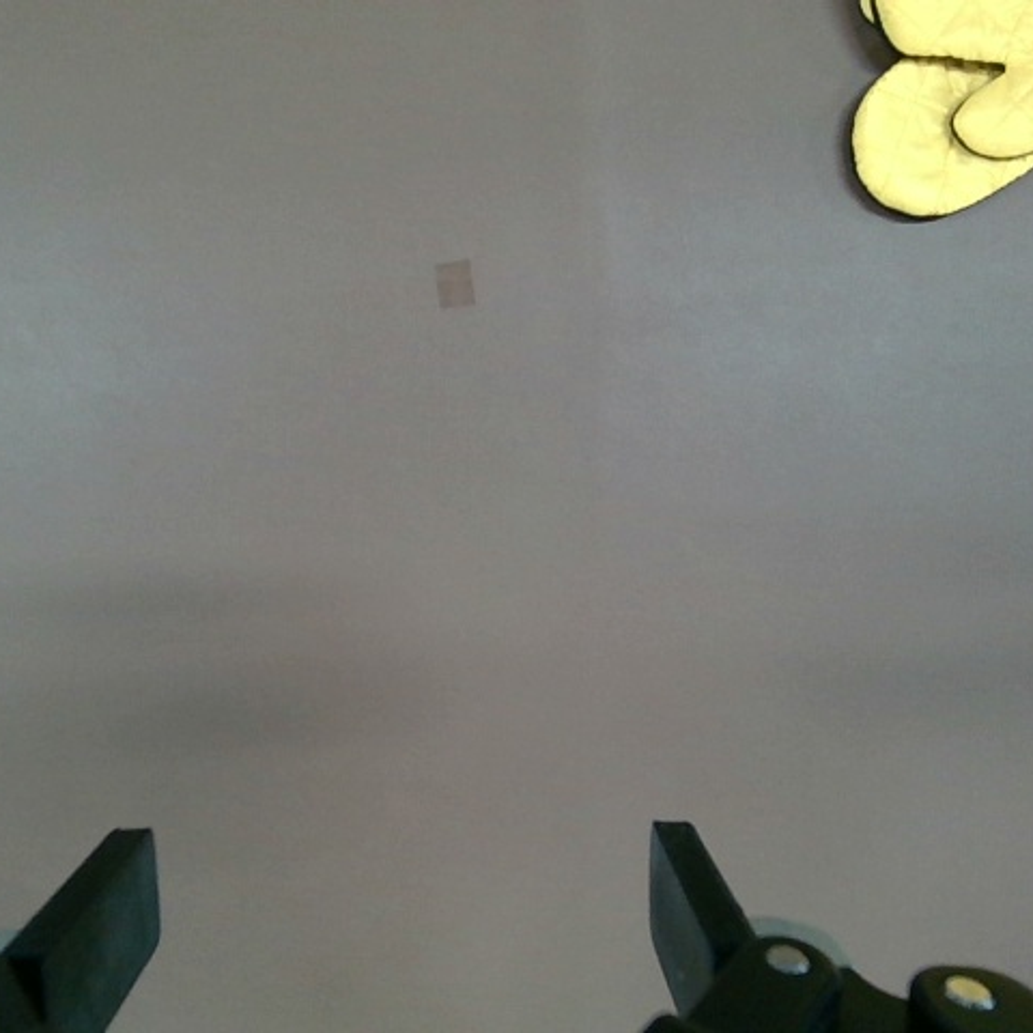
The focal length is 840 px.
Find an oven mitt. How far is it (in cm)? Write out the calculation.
Pixel: (915, 166)
Opposite edges: (891, 69), (979, 199)
Apparent span = √((979 - 891)² + (199 - 69)²) = 157 px
True span ≈ 9.9 cm
Depth = focal length × true span / apparent span = 840 × 9.9 / 157 = 53.0 cm
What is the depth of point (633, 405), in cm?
55.7
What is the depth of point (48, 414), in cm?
57.0
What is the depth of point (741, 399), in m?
0.555
